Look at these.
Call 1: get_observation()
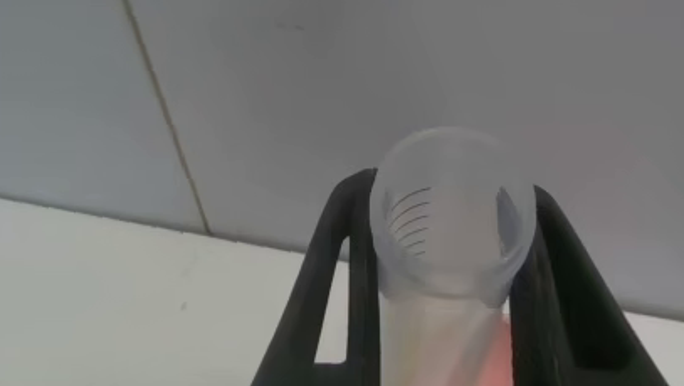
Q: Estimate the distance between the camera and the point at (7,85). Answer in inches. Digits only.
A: 13.4
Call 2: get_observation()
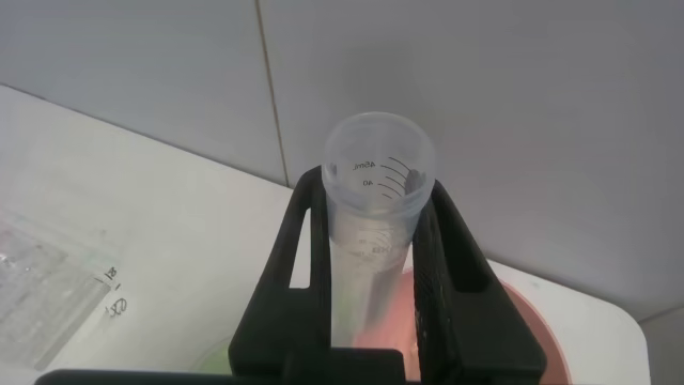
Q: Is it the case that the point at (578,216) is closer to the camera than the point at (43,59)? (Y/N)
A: Y
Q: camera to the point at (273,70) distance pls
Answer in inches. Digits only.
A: 11.3
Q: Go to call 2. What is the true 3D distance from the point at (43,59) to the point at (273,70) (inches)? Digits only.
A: 13.1
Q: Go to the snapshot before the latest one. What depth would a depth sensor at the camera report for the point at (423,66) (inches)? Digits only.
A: 10.1
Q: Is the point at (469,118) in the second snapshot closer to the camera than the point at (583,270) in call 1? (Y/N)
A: N
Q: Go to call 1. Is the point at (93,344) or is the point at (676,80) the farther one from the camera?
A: point at (93,344)
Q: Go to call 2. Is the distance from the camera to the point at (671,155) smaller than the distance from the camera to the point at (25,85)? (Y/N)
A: Y
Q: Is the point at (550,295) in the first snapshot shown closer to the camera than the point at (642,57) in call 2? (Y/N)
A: Y
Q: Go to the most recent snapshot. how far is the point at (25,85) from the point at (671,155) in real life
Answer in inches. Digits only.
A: 28.7
